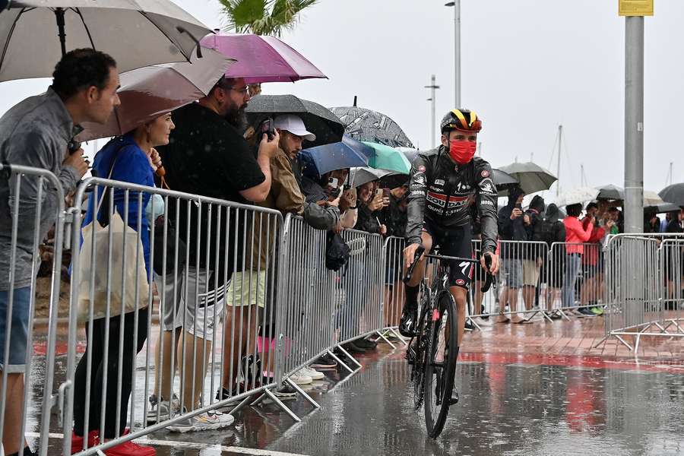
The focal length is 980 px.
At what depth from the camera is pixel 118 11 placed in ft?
19.2

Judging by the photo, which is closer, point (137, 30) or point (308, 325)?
point (137, 30)

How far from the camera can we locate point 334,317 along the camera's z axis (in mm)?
9242

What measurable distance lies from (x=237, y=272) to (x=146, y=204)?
170cm

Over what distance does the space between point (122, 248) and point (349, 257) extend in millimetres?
4468

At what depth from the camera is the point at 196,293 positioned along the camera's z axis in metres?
5.64

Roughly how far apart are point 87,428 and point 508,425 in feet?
10.6

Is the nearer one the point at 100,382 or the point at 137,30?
the point at 100,382

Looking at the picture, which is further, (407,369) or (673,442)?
(407,369)

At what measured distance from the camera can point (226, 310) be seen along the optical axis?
6570 millimetres

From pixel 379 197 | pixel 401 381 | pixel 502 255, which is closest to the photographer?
pixel 401 381

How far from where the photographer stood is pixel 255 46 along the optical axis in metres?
7.47

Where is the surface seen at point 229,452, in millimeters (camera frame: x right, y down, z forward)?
(-652, 1298, 5664)

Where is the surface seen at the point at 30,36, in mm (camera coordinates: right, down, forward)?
(-1820, -1118, 5730)

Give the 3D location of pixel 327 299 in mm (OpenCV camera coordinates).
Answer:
(-127, 644, 8875)

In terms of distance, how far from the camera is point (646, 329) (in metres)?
13.4

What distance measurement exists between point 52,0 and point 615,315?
961cm

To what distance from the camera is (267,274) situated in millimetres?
6891

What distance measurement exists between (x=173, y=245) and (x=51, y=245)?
1.07m

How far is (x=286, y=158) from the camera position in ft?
24.0

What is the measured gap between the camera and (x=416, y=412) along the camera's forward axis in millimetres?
7164

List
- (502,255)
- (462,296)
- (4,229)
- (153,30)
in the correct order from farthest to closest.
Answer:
(502,255) → (462,296) → (153,30) → (4,229)

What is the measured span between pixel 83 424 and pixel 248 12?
1981cm
